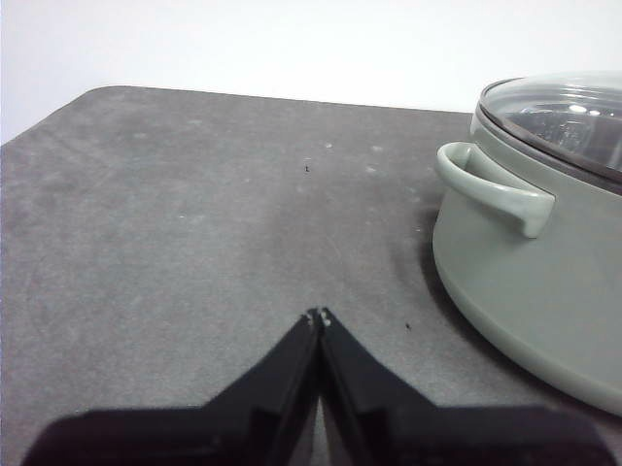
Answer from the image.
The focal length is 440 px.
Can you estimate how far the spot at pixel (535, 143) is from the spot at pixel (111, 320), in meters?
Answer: That's roughly 0.273 meters.
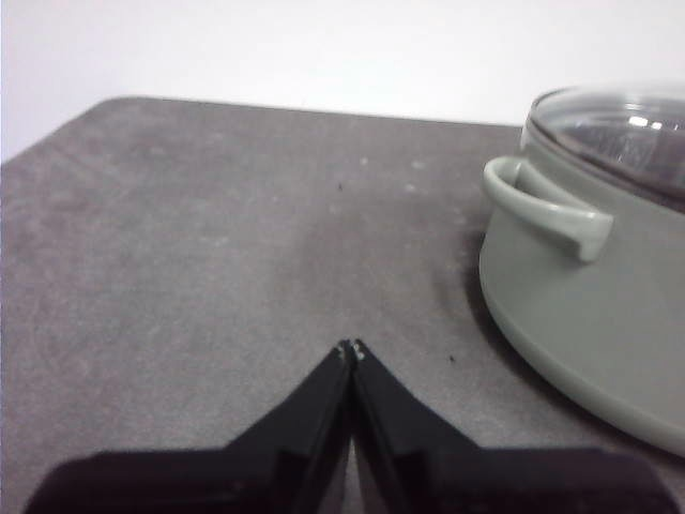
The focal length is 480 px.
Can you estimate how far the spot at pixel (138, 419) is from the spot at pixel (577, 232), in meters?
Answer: That's roughly 0.234 meters.
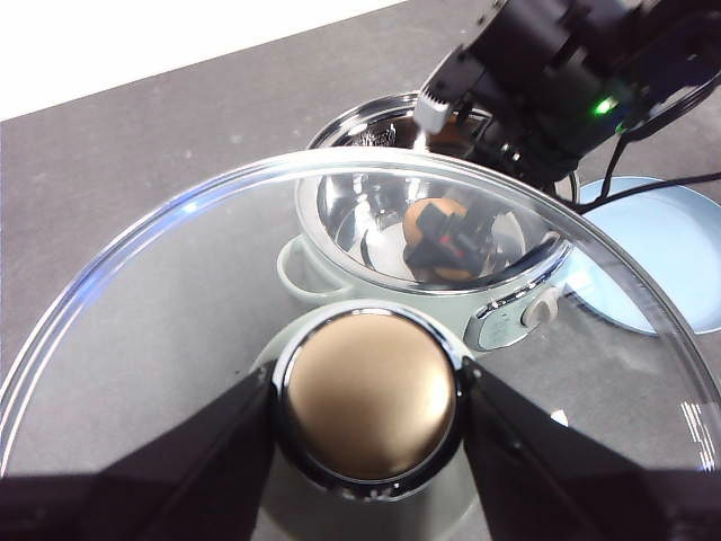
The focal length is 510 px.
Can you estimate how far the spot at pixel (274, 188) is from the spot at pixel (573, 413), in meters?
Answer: That's roughly 0.374 meters.
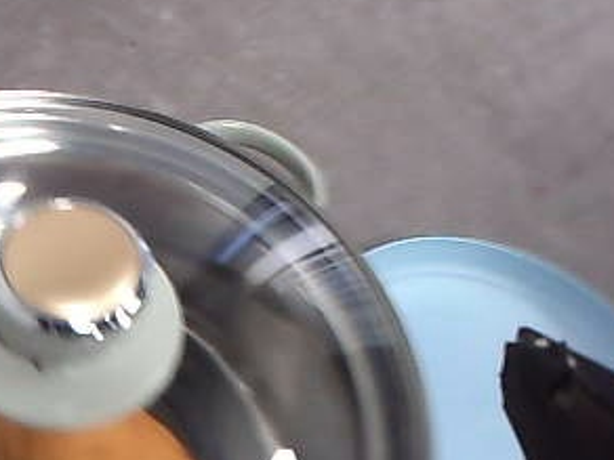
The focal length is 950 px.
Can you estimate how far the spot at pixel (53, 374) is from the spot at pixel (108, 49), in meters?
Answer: That's roughly 0.377 meters.
